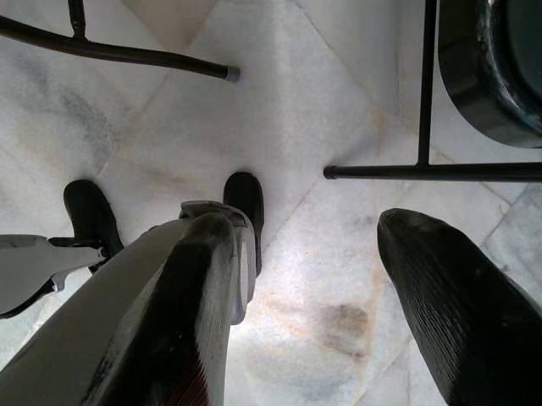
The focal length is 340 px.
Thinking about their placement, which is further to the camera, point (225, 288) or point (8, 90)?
point (8, 90)

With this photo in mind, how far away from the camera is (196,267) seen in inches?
2.70

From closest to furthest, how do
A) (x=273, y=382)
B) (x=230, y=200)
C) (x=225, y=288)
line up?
1. (x=225, y=288)
2. (x=230, y=200)
3. (x=273, y=382)

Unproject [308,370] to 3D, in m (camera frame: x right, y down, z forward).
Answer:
(0.072, 0.336, 0.672)

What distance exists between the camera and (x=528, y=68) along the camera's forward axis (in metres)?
0.210

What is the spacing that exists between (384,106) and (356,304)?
14.82 inches

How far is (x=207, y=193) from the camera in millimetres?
632

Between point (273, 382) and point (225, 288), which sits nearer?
point (225, 288)

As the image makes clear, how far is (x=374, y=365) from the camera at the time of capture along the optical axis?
67.2 cm

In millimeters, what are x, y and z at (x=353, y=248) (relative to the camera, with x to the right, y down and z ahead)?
(153, 92, 646)

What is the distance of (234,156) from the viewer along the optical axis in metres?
0.626

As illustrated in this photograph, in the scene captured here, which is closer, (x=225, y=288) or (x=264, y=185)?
(x=225, y=288)

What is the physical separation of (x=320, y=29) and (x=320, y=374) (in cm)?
65.0

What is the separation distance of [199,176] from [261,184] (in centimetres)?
11.4

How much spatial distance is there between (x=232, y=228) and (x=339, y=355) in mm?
657

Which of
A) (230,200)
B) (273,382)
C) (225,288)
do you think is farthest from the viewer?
(273,382)

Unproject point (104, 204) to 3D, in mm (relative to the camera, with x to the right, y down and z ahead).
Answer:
(-305, 9, 622)

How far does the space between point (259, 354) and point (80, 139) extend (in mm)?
528

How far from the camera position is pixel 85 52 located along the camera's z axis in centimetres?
46.4

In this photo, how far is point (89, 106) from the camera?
0.615m

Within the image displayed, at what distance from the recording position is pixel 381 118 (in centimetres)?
62.2

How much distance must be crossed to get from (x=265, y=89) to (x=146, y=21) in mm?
241

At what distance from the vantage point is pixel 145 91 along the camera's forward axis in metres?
0.612
